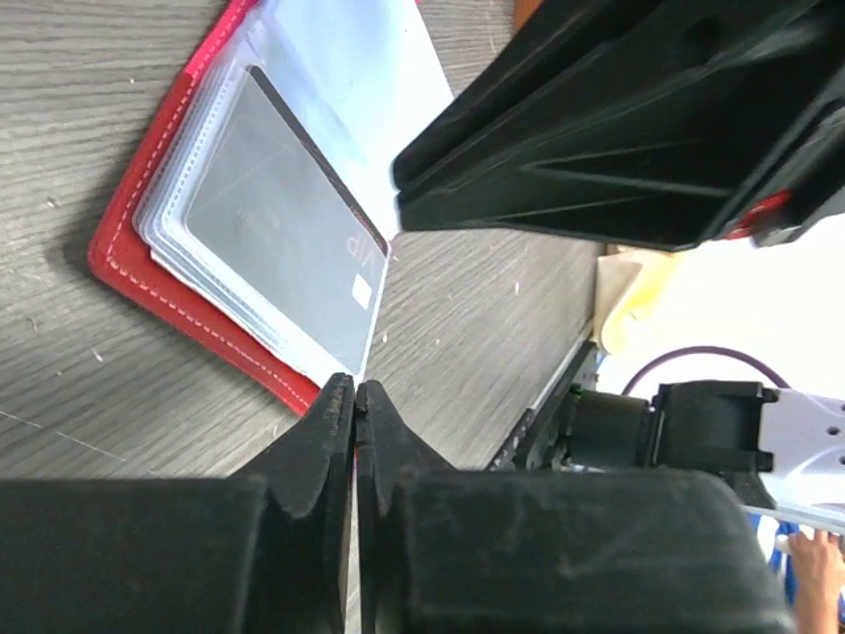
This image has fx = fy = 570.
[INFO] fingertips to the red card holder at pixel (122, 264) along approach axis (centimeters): 0.7
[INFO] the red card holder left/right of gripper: left
